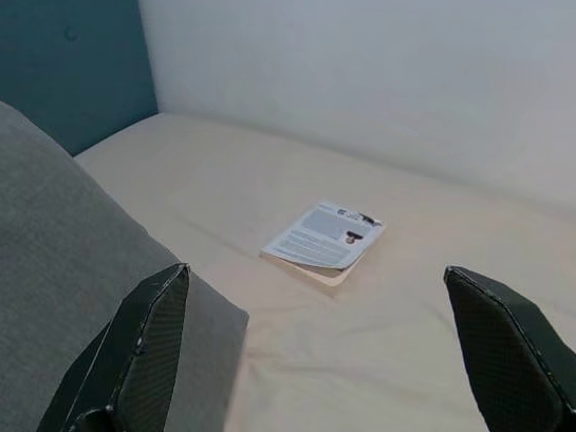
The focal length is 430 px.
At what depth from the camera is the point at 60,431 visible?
2.43 inches

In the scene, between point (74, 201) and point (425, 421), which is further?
point (425, 421)

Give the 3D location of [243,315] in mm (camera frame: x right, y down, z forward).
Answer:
(-49, 110, 474)

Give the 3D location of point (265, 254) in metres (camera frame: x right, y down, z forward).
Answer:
(-0.036, 0.061, 0.687)

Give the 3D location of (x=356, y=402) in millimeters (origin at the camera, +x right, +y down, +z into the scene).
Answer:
(79, 215, 488)

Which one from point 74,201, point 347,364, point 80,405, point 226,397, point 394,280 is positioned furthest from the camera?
point 394,280

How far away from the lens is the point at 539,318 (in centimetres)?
8.3

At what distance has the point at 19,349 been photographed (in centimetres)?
22.3

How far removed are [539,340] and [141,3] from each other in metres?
1.149

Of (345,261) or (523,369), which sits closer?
(523,369)

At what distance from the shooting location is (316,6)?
0.844 m

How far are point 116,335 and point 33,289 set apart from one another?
0.198 meters

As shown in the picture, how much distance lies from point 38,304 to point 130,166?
0.703 metres

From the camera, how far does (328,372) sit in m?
0.519

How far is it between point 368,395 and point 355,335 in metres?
0.088

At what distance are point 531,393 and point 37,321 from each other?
246 mm

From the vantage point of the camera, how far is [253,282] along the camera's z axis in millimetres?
639

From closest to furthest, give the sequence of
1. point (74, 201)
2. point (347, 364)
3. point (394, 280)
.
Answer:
point (74, 201) < point (347, 364) < point (394, 280)

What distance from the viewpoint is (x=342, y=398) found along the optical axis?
1.611 ft

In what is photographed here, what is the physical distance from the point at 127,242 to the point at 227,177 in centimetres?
58.4

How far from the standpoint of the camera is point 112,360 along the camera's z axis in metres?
0.074

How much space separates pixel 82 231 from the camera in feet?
0.913

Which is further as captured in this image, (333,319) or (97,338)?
(333,319)
